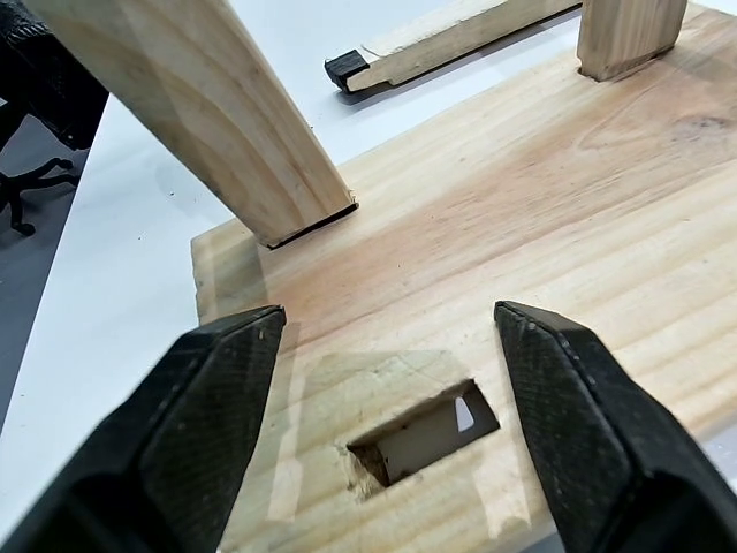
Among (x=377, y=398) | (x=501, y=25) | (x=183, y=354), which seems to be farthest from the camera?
(x=501, y=25)

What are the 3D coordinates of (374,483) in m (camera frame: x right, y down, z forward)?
(-0.001, 0.046, 0.086)

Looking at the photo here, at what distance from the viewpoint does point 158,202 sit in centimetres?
22.4

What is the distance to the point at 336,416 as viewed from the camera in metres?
0.094

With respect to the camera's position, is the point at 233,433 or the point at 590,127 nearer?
the point at 233,433

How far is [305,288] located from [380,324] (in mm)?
33

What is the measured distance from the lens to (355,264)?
12.3 cm

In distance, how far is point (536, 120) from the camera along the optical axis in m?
0.139

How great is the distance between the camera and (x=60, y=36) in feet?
0.261

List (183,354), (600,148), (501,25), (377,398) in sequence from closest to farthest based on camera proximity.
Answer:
(183,354)
(377,398)
(600,148)
(501,25)

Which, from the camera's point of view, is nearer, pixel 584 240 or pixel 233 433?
pixel 233 433

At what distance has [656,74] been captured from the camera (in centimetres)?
13.6

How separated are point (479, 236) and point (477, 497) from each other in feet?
0.249

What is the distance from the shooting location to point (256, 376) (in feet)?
0.293

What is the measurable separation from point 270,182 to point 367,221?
3.7cm

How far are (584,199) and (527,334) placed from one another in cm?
6.0

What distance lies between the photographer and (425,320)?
104 mm

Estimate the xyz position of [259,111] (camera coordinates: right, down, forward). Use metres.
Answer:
(-0.035, -0.055, 0.104)

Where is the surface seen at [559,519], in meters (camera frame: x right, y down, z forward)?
(0.035, 0.044, 0.068)

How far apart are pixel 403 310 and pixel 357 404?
3.1cm

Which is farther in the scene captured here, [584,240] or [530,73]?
[530,73]

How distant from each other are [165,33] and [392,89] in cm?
15.8

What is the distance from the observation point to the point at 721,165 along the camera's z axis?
0.350ft
